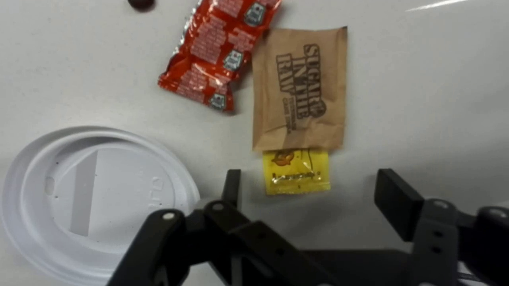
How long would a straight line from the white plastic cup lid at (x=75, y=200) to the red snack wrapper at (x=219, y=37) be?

0.115 m

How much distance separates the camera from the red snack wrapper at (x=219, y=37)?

0.135 m

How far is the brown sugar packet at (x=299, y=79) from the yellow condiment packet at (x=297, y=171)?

0.049 m

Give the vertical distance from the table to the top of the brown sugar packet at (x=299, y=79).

0.016 m

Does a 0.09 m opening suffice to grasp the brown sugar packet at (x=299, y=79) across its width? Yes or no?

yes

